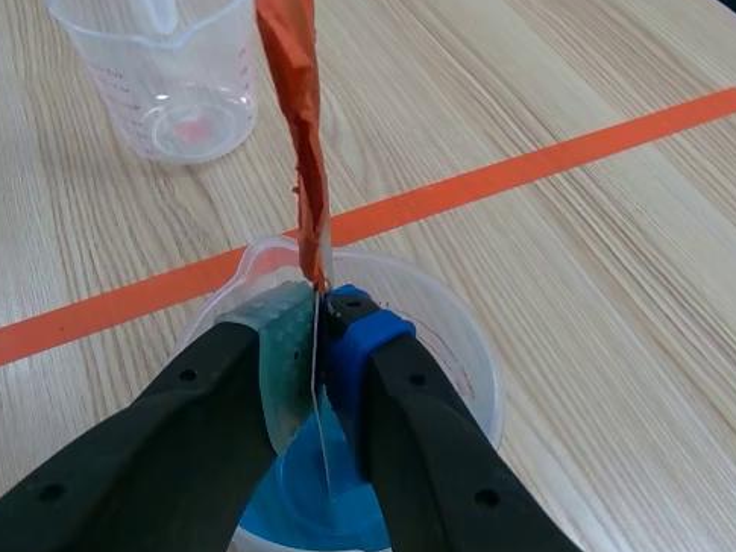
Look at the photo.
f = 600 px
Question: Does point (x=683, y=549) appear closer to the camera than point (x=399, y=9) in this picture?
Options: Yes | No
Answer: Yes

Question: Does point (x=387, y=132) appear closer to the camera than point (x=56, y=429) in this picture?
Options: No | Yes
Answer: No

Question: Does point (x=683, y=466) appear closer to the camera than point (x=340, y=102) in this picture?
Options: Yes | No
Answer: Yes

